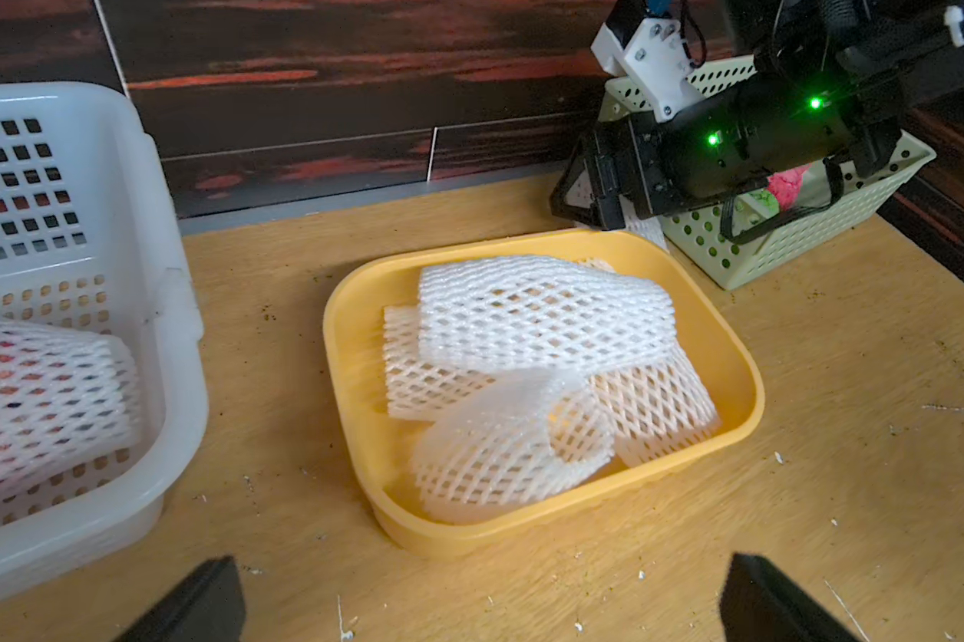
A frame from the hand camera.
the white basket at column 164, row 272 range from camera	22.8 cm
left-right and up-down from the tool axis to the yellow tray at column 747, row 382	right: 16.3 cm and down: 9.6 cm
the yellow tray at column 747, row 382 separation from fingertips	26.8 cm
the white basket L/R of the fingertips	left
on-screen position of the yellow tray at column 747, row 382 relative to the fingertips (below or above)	above
